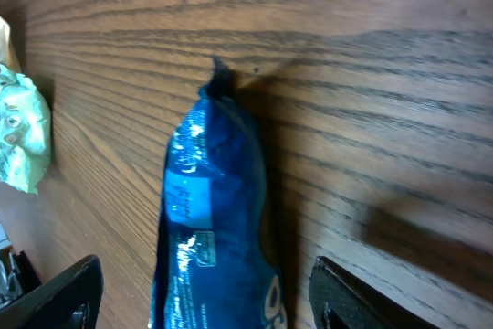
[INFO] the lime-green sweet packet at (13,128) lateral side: Left.
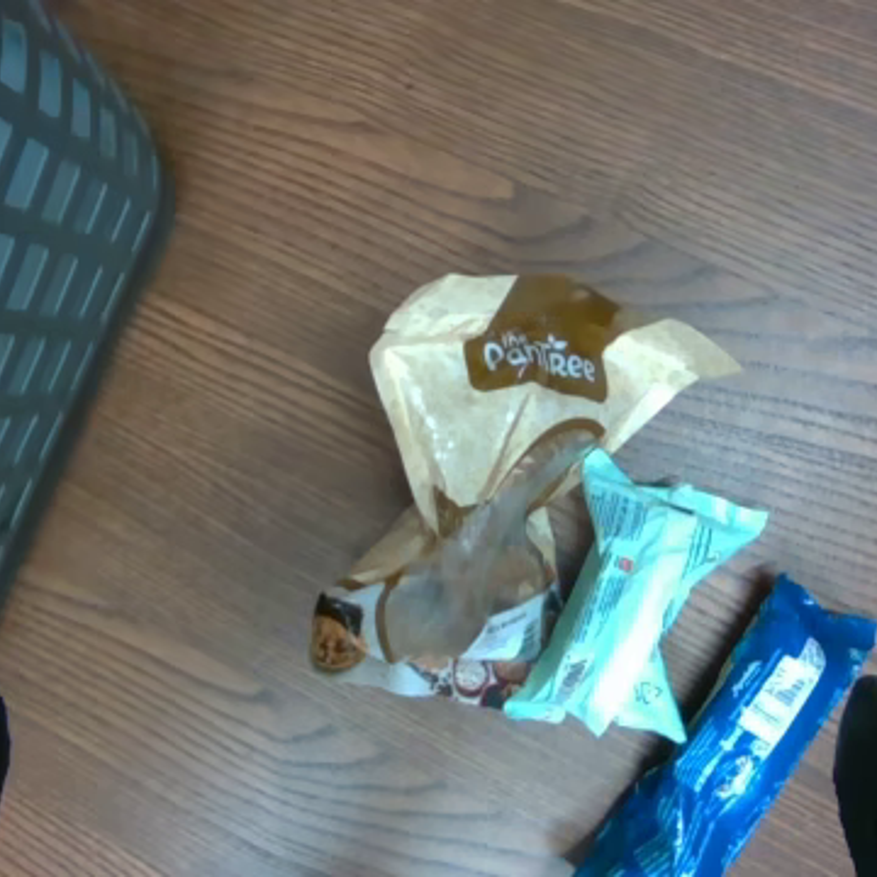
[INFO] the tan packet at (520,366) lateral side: Right.
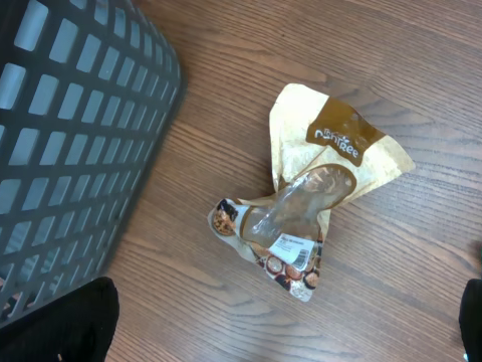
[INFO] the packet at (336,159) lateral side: Right.
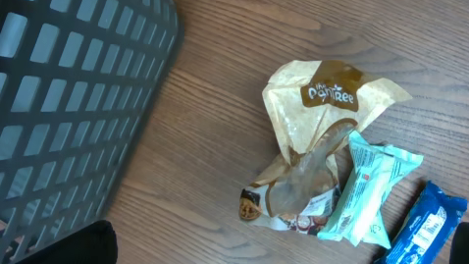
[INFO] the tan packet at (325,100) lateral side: Right.
